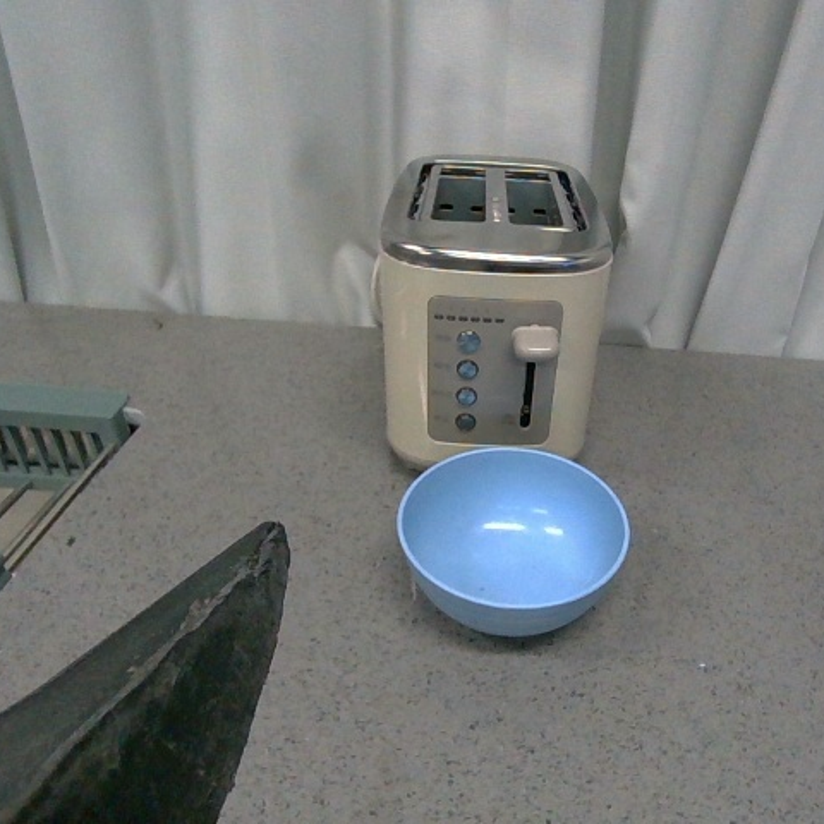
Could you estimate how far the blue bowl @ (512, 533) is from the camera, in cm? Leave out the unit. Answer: 46.3
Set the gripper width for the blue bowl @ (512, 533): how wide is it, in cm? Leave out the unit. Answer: 13.0
